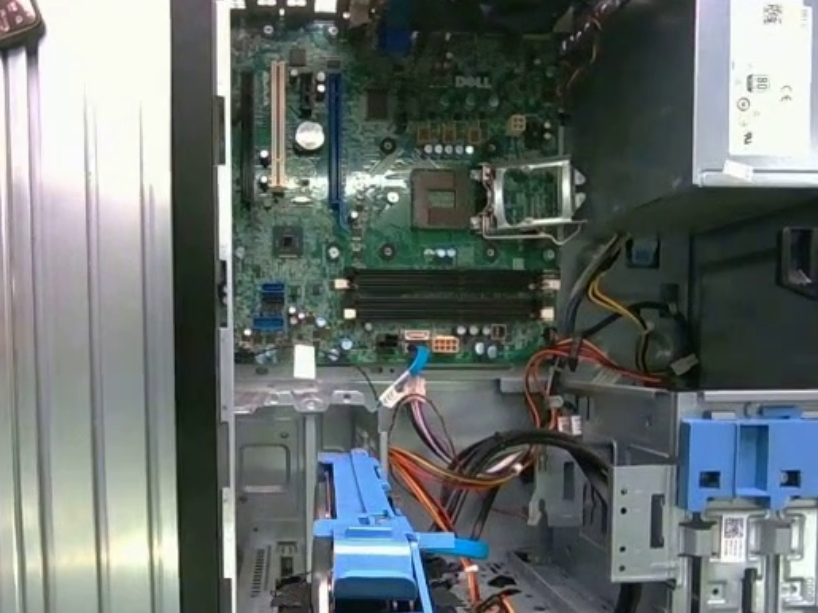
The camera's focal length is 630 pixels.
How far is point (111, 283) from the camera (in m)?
0.457
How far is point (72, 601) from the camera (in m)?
0.465
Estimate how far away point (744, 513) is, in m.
0.323
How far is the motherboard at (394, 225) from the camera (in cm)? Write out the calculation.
Real size ~ 21.9 cm
Endpoints: (393, 361), (397, 55)
Size in the image = sqrt((397 - 393)**2 + (361 - 55)**2) = 306 px
Depth = focal length * real size / size in the image = 630 * 21.9 / 306 = 45.1 cm
